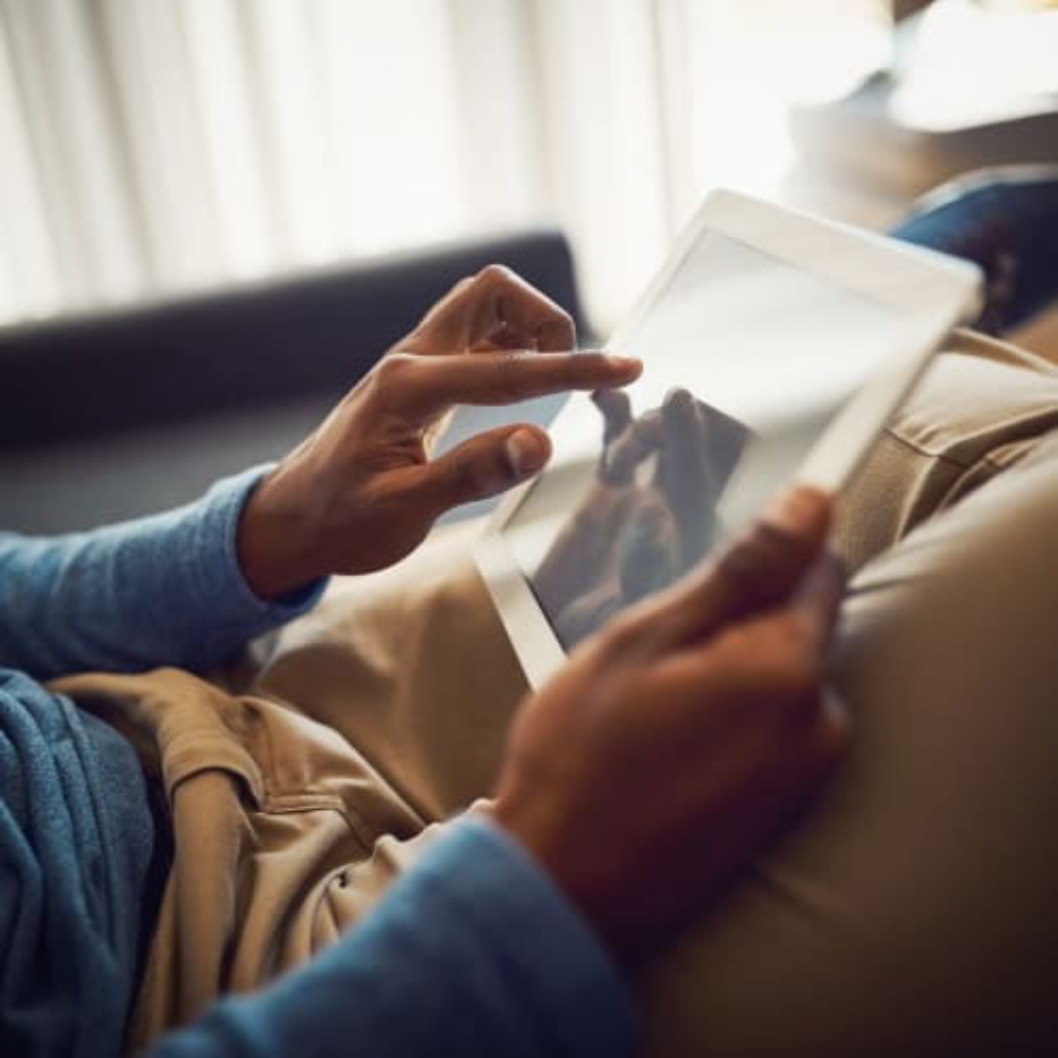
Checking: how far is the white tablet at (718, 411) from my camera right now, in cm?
60.2
